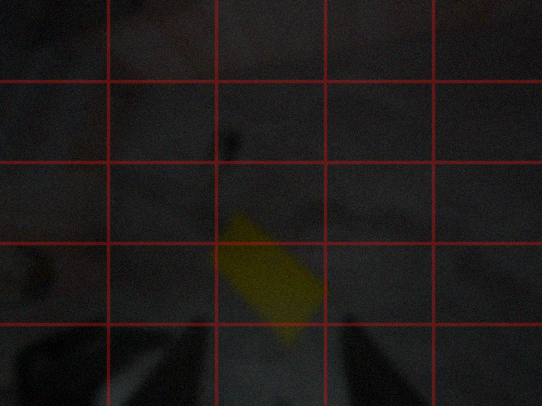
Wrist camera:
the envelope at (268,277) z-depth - 41.0 centimetres.
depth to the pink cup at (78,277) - 51.6 centimetres.
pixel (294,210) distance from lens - 42.3 centimetres.
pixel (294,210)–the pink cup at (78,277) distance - 50.7 centimetres.
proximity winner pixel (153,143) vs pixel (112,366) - Pixel (112,366).
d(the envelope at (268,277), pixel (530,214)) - 37.9 centimetres.
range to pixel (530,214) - 29.4 centimetres.
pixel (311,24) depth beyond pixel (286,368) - 7.5 centimetres.
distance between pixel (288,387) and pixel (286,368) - 2.3 centimetres.
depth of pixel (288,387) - 35.8 centimetres.
